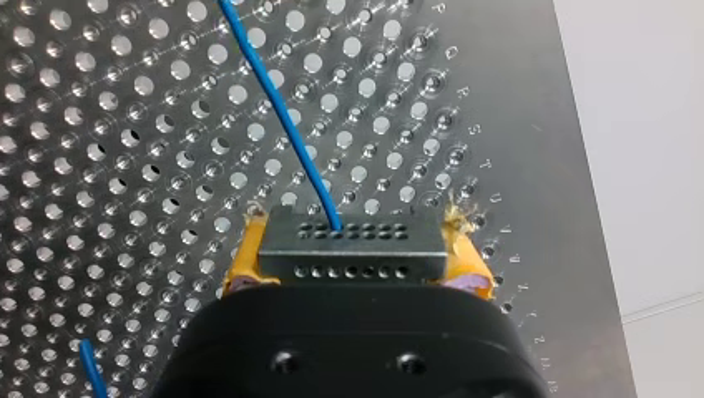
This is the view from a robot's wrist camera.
Input: What distance is pixel 73,347 from the camera at? Roughly is fine. Say it as you would aloud.
Output: thirty-one centimetres
Input: What distance is pixel 185,105 from the camera at? Roughly is fine. Say it as you would aloud.
Output: twenty-five centimetres
Input: What distance is pixel 158,57 from the camera at? Roughly is fine. Say it as you would aloud.
Output: twenty-four centimetres
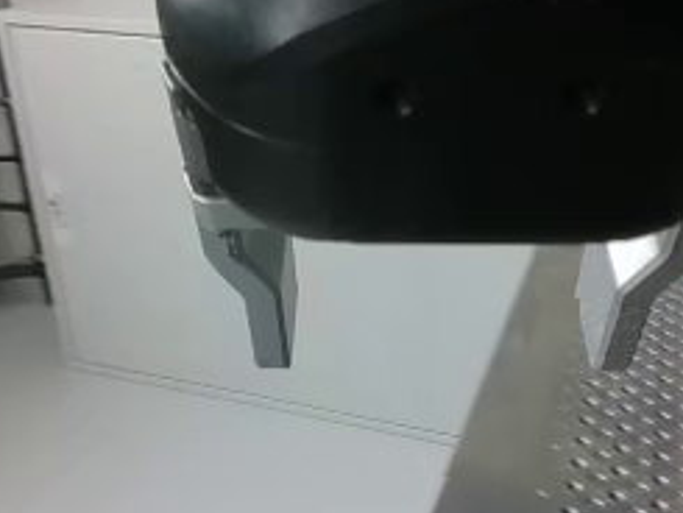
Input: What distance is pixel 408,327 from the camera at? Roughly is fine. Say it as you would aloud.
Output: one hundred forty-seven centimetres
Input: What distance is pixel 104,296 from the camera at? Roughly is fine. Say it as you would aloud.
Output: one hundred sixty-nine centimetres
Input: What distance is pixel 221,486 from the camera at? Roughly is fine. Say it as you would aloud.
Output: one hundred forty-six centimetres
